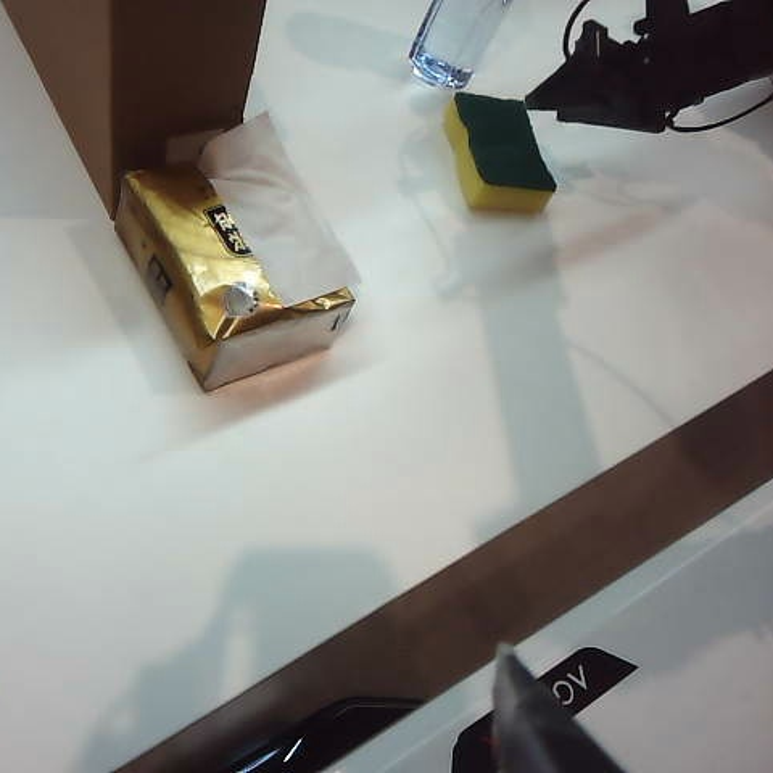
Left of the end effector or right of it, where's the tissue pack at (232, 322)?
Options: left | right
left
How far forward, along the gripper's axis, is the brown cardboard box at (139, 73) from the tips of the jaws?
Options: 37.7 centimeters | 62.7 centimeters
37.7 centimeters
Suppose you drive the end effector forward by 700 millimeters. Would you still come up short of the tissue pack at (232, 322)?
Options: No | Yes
No
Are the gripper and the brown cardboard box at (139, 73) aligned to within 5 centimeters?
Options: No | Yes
No
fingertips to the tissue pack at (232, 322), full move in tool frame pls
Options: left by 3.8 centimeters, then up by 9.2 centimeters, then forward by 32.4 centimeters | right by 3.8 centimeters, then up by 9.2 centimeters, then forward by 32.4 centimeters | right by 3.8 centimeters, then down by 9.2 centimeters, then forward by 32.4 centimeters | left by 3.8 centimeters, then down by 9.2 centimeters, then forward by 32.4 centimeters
left by 3.8 centimeters, then down by 9.2 centimeters, then forward by 32.4 centimeters
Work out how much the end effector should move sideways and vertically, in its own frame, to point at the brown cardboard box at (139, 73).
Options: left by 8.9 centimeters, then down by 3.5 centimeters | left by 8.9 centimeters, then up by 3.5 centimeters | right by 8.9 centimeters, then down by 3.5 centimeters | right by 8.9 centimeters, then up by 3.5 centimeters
left by 8.9 centimeters, then up by 3.5 centimeters
